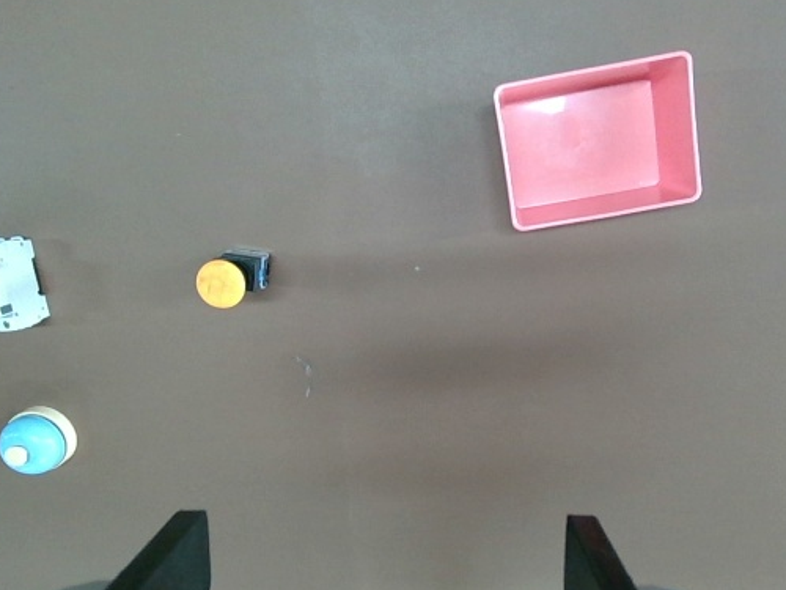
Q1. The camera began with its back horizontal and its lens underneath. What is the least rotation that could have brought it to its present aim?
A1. 14 deg

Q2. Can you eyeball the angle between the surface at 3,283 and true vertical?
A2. 13 deg

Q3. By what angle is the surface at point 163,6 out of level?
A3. 0 deg

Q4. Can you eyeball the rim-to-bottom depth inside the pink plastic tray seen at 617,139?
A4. 6.5 cm

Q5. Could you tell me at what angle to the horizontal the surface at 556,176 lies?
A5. 1 deg

